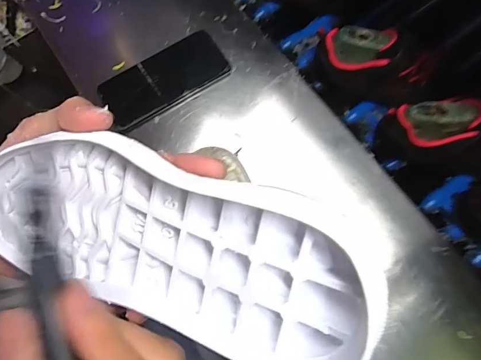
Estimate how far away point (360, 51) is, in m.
0.409
